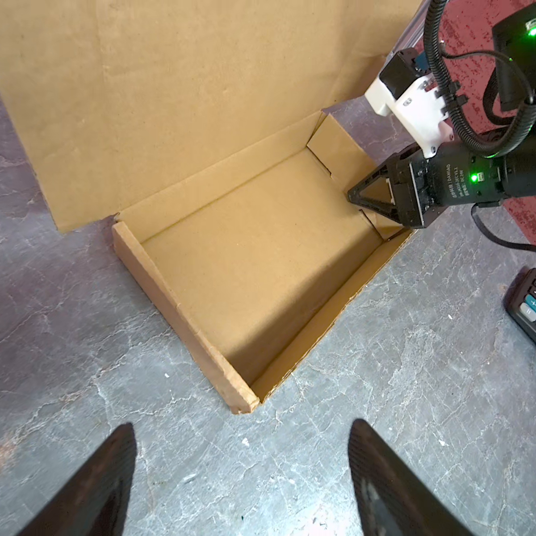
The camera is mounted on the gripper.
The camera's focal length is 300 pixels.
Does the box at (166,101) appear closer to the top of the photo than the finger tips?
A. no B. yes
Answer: B.
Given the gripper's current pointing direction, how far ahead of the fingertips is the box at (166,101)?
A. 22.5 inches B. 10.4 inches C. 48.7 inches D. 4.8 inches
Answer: D.
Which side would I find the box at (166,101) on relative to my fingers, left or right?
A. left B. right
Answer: A.
